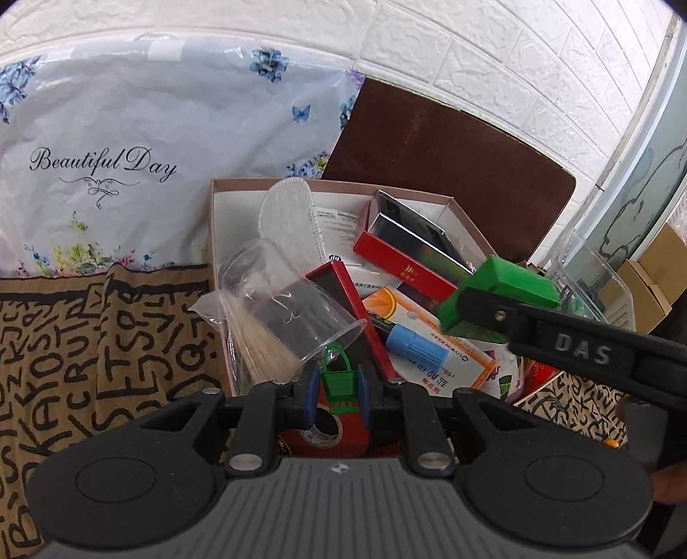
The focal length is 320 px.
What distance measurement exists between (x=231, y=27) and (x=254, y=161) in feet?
0.456

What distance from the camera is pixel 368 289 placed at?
0.857ft

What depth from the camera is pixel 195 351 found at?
0.279 meters

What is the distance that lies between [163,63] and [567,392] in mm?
654

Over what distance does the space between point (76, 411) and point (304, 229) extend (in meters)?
0.257

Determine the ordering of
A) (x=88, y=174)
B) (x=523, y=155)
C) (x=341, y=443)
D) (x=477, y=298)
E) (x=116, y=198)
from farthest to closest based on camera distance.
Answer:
(x=523, y=155) > (x=116, y=198) > (x=88, y=174) > (x=341, y=443) > (x=477, y=298)

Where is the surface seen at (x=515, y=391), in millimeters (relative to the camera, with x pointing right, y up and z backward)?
(154, -88, -237)

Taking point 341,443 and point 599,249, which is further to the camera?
point 599,249

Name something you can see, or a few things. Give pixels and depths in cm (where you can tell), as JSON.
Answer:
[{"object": "open cardboard box", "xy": [223, 241]}, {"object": "small green clip", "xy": [338, 378]}, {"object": "clear plastic cup", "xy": [283, 309]}, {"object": "blue-capped marker", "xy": [412, 346], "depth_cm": 20.2}, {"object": "orange-and-white carton", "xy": [430, 330]}, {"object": "patterned cloth", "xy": [86, 344], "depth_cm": 23.6}]

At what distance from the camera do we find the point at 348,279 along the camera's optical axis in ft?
0.662

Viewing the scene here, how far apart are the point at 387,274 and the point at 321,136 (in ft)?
0.498

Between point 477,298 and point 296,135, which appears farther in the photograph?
point 296,135

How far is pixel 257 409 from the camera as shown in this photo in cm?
8.3

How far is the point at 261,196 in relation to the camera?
303 millimetres

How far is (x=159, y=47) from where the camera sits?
173mm

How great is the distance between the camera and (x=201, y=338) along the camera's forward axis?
290 mm

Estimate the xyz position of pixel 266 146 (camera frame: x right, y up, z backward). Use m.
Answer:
(-0.068, 0.137, -0.278)

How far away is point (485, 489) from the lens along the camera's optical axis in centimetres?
4.7
